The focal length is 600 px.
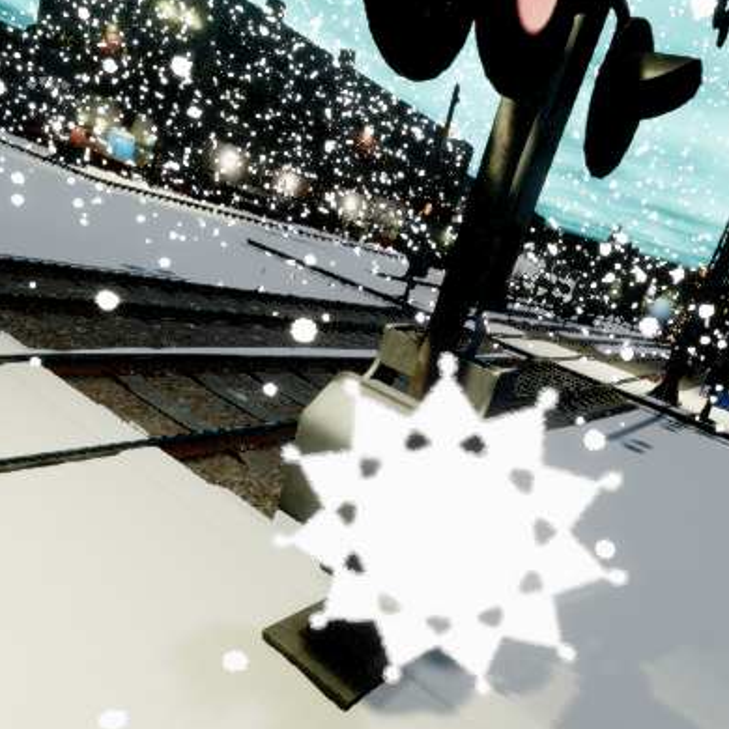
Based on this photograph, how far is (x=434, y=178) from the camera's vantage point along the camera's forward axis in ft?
70.7

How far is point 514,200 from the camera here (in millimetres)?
3125

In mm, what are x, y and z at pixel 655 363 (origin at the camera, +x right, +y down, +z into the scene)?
(15241, -25, 29811)

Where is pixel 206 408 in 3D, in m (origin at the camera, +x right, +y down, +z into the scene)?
(-1.83, 0.55, 7.31)

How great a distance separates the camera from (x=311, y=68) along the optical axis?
56.1 metres

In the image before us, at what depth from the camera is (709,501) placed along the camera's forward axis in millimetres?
9674

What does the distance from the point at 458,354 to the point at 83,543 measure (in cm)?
269

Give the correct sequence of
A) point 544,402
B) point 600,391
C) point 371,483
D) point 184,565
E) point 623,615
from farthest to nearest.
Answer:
point 600,391 → point 623,615 → point 184,565 → point 371,483 → point 544,402

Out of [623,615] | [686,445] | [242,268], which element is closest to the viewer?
[623,615]

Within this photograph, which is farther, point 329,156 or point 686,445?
point 329,156

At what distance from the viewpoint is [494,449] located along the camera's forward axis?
0.23 m

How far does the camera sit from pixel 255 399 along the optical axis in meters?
8.10

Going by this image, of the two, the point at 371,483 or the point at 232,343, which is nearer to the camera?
the point at 371,483

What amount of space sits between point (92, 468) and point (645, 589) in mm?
5429

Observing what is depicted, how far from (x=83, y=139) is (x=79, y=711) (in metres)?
57.3

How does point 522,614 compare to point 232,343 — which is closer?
point 522,614

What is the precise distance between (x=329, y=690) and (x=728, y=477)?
11.7 metres

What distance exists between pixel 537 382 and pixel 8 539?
13.5 meters

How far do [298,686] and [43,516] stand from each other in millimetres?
2111

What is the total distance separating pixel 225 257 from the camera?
70.3 feet

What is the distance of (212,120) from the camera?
50.9 metres

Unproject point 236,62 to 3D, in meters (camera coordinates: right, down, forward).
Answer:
(-9.77, -23.70, 50.64)

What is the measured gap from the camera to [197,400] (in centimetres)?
746
